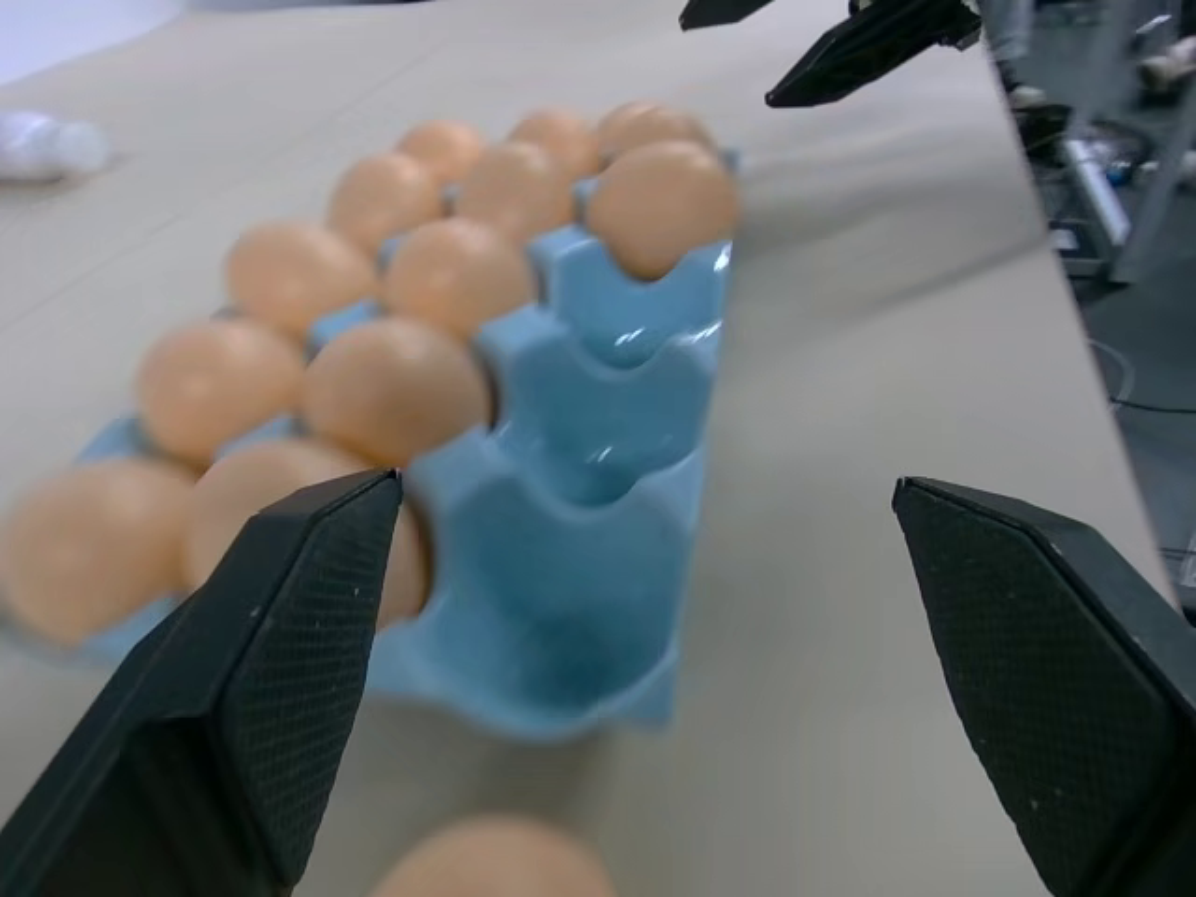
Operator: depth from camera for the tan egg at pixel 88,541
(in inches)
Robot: About 5.6 inches.
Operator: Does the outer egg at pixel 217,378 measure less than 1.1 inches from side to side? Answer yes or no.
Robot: No.
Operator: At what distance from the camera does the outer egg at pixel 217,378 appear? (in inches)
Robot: About 7.0 inches.
